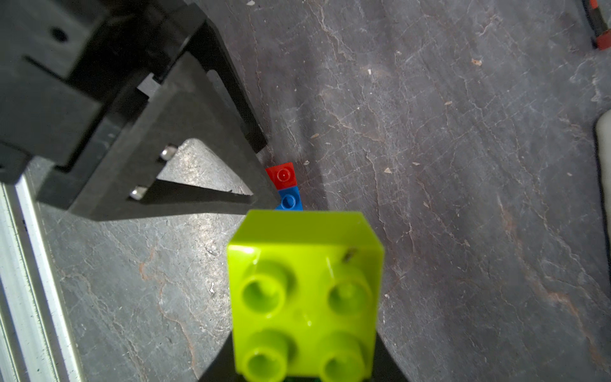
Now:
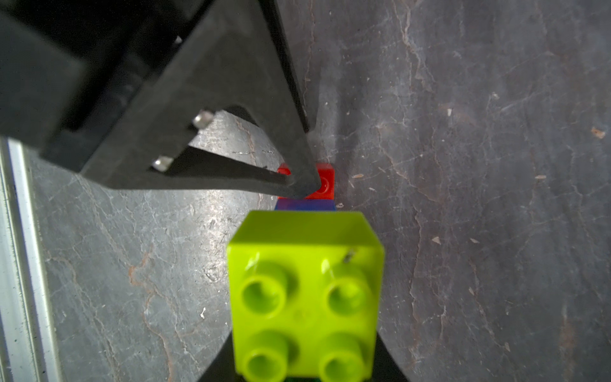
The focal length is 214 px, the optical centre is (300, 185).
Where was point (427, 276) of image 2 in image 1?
[389, 202]
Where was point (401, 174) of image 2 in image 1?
[347, 126]
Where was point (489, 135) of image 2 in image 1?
[403, 81]
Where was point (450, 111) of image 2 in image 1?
[369, 70]
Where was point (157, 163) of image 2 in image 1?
moved
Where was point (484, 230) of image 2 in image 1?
[421, 153]
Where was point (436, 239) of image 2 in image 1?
[387, 170]
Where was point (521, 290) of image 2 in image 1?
[462, 193]
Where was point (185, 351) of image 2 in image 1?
[203, 330]
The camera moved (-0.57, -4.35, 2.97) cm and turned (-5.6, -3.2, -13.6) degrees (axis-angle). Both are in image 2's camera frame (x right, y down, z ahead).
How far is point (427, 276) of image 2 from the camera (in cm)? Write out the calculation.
Same point in image 1: (389, 202)
Lens distortion: small
With the camera's turn undone = (389, 202) rotated by (5.6, 3.2, 13.6) degrees = (398, 204)
Parallax in y = 204 − 276 = -72 px
Pixels from centre = 204 − 185 = 19 px
Depth = (focal length × move down − pixels from centre × move ahead) / parallax = (214 × (-4.35) − 19 × 2.97) / (-72) = (-930.9 − 56.43) / (-72) = -987.33 / (-72) = 13.7 cm
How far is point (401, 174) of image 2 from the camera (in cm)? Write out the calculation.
Same point in image 1: (347, 126)
Lens distortion: small
With the camera's turn undone = (347, 126) rotated by (5.6, 3.2, 13.6) degrees = (377, 117)
Parallax in y = 117 − 174 = -57 px
Pixels from centre = 117 − 185 = -68 px
Depth = (focal length × move down − pixels from centre × move ahead) / parallax = (214 × (-4.35) − (-68) × 2.97) / (-57) = (-930.9 − (-201.96)) / (-57) = -728.94 / (-57) = 12.8 cm
